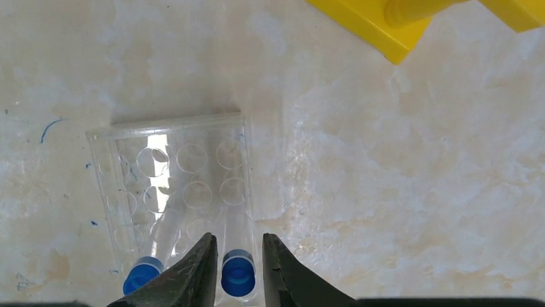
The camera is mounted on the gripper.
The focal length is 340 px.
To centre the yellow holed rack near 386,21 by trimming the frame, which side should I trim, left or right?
left
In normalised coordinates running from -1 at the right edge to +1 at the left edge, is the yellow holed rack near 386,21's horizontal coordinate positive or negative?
negative
